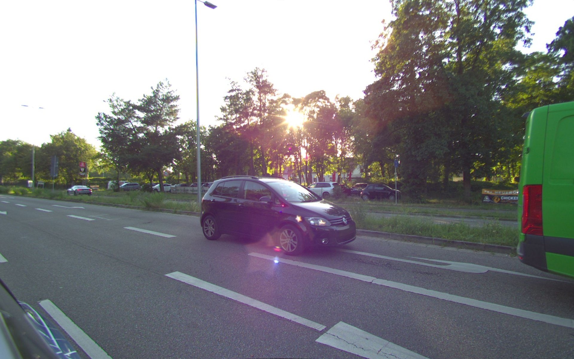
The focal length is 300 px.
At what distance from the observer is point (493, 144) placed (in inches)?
816

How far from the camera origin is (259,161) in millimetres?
61099

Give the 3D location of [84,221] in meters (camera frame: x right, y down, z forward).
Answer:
(-7.77, 1.64, 11.72)

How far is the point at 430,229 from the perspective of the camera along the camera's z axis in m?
7.49

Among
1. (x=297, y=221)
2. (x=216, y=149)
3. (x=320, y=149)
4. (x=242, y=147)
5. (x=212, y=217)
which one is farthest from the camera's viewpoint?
(x=216, y=149)

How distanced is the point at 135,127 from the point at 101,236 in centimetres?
3470

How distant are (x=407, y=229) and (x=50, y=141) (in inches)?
3321

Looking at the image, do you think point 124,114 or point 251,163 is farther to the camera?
point 251,163

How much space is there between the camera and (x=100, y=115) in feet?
117

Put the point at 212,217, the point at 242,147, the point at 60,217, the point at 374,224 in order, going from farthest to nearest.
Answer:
the point at 242,147 > the point at 60,217 > the point at 374,224 > the point at 212,217

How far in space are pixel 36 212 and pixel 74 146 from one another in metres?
62.4

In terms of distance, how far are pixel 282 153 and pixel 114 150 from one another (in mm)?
22832

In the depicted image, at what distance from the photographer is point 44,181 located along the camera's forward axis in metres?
76.6

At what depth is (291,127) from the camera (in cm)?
4601

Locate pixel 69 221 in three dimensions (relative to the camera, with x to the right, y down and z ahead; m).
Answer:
(-8.40, 1.66, 11.77)

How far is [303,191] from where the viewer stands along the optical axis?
7.41 metres

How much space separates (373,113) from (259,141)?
130 feet

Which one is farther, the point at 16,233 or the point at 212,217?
the point at 16,233

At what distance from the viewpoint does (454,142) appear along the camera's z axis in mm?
21703

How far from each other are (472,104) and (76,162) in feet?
250

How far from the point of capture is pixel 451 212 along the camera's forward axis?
16.5 metres

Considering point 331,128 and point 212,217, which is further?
point 331,128

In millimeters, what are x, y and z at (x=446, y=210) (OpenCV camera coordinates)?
(9209, 1766, 16734)
